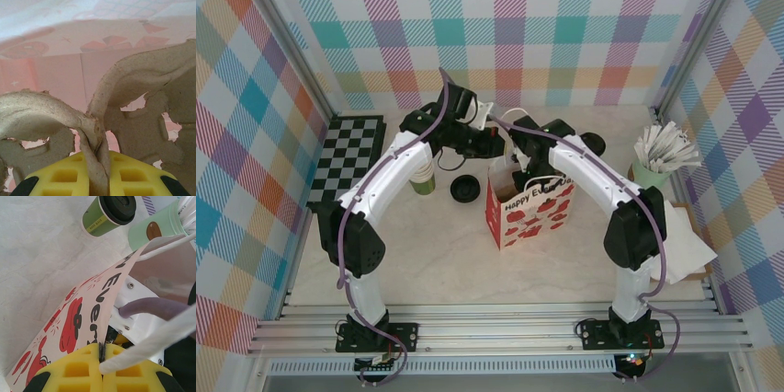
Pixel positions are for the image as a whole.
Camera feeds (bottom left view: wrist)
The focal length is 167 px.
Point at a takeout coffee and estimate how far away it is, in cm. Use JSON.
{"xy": [110, 208], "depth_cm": 31.0}
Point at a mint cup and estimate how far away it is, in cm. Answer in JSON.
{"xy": [155, 229], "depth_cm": 42.4}
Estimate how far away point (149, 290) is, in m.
0.151
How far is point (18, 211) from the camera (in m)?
0.323
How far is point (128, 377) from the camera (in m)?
0.060
